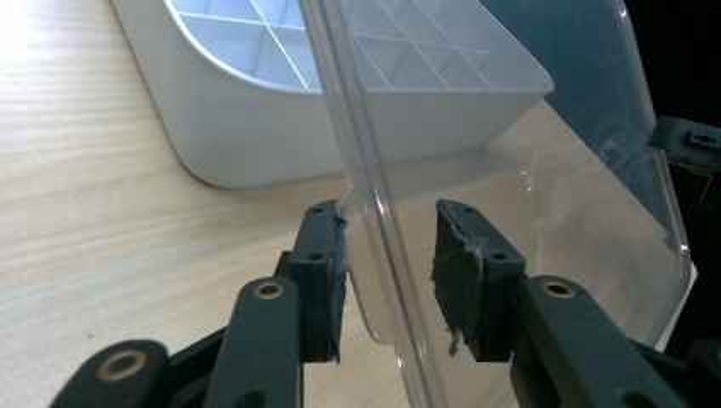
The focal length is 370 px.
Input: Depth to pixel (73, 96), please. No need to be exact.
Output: 19 centimeters
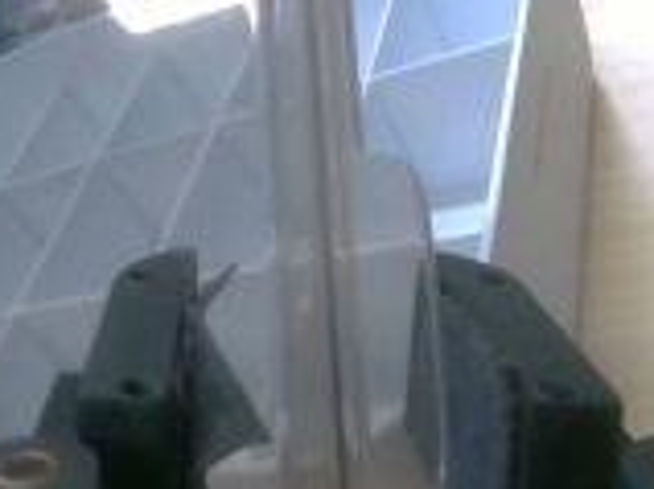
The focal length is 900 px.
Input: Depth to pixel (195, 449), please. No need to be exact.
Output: 8 centimeters
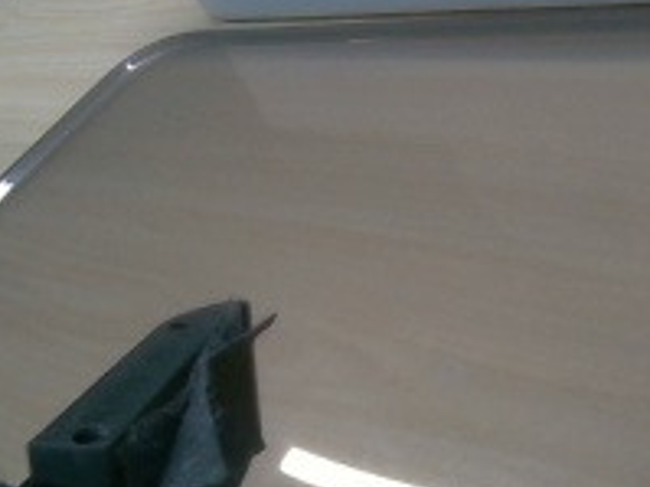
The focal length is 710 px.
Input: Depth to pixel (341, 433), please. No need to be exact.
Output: 18 centimeters
